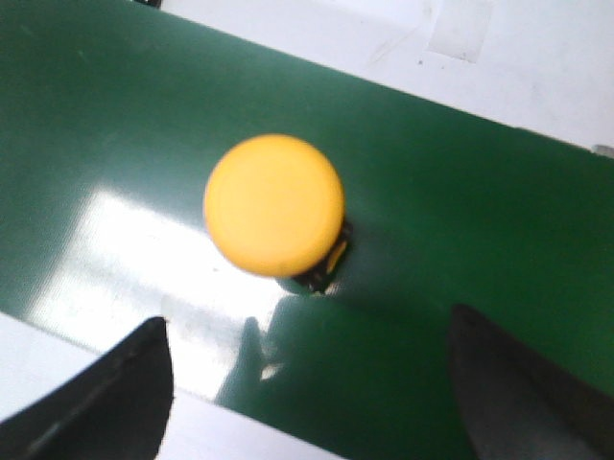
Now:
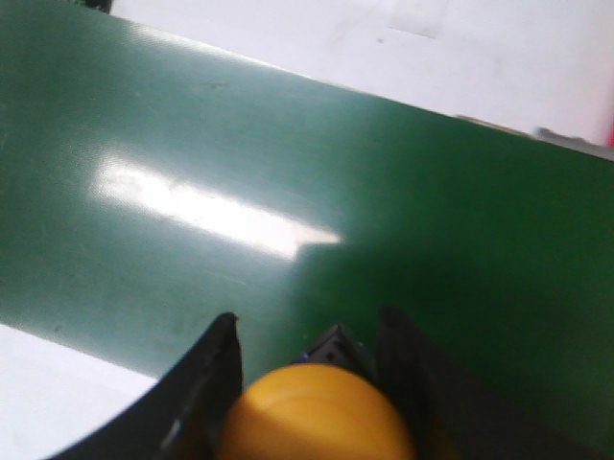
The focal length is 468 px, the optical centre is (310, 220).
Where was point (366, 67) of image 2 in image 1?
[406, 87]
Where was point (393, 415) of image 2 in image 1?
on the gripper
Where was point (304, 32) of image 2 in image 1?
[345, 51]
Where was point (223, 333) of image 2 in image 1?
on the gripper
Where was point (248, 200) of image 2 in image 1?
hidden
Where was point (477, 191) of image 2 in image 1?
[536, 201]
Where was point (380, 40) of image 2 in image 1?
[419, 62]
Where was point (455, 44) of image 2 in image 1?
[493, 69]
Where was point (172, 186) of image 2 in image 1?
hidden
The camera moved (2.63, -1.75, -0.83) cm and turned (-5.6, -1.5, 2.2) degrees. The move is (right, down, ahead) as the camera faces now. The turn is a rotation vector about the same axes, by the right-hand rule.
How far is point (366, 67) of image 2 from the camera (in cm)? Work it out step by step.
Match in image 1: (406, 87)
Lens distortion: small
Without the rotation = (406, 87) rotated by (5.6, 1.5, -2.2) degrees = (416, 31)
Parallax in x = 416 - 366 = 50 px
Pixels from centre = 416 - 310 = 106 px
Depth = (focal length * move right - pixels from centre * move ahead) / parallax = (468 * 2.63 - 106 * (-0.83)) / 50 = (1230.84 - (-87.98)) / 50 = 1318.82 / 50 = 26.4 cm
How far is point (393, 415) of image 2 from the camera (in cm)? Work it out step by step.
Match in image 1: it moves with the camera, so can't triangulate
Depth by eye ≈ 8.7 cm
